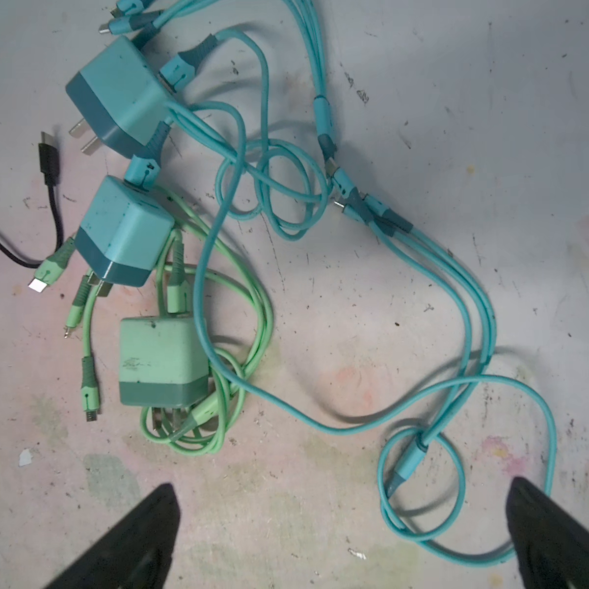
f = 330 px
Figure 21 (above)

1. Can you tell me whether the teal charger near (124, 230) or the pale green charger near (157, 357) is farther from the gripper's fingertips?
teal charger
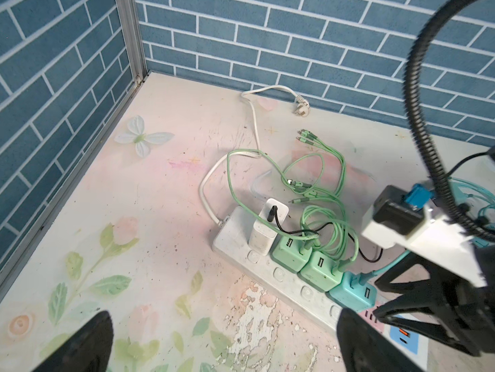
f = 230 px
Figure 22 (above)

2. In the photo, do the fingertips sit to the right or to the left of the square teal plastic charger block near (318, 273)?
left
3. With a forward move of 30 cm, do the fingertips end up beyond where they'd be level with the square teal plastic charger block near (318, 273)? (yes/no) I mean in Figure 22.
Yes
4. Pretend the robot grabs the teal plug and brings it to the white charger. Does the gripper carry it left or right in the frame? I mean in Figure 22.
left
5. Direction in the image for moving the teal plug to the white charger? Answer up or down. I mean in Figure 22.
up
